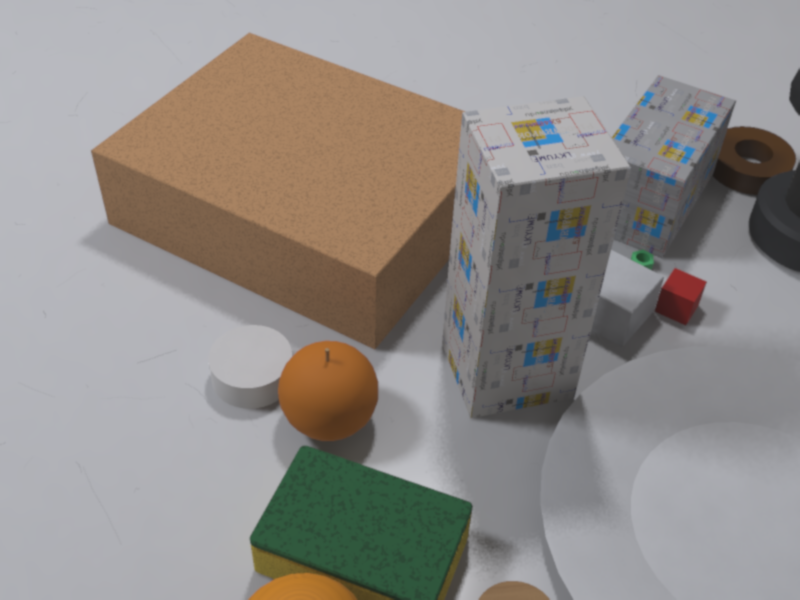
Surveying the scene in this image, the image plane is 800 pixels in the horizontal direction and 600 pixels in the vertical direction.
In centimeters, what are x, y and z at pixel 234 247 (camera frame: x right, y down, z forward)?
(-11.8, -3.7, 71.4)

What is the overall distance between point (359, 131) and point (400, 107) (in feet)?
0.15

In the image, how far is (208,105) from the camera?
774 millimetres

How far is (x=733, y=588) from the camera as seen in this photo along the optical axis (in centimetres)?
58.0

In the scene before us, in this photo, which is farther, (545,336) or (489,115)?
(545,336)

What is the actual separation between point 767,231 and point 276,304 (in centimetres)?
37.8

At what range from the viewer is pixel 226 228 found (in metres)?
0.70

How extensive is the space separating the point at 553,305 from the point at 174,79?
1.600 ft

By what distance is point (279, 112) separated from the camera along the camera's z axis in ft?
2.53

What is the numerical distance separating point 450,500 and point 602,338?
20.1cm

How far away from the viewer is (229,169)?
0.72m

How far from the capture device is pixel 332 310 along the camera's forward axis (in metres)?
0.70

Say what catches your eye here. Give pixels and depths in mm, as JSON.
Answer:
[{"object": "nut", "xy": [644, 258], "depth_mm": 771}]

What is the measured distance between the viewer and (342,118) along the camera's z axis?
0.77 m

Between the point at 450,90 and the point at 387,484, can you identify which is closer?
the point at 387,484

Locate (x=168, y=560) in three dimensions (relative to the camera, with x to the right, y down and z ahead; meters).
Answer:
(-0.135, 0.152, 0.586)

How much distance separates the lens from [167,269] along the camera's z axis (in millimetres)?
753
